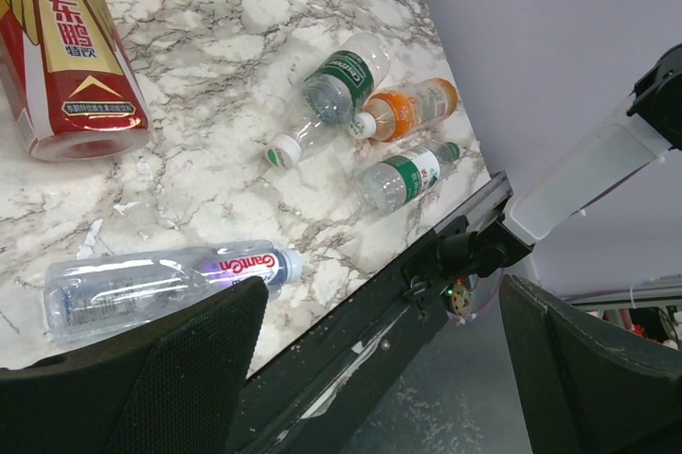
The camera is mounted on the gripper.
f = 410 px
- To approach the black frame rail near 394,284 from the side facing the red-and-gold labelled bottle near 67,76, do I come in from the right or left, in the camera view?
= left
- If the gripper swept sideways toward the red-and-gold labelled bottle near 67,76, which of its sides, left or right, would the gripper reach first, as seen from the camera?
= right
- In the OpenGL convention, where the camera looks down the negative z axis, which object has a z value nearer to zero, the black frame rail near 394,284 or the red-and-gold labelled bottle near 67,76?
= the red-and-gold labelled bottle
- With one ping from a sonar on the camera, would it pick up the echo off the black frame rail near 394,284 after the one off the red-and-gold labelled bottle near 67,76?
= yes
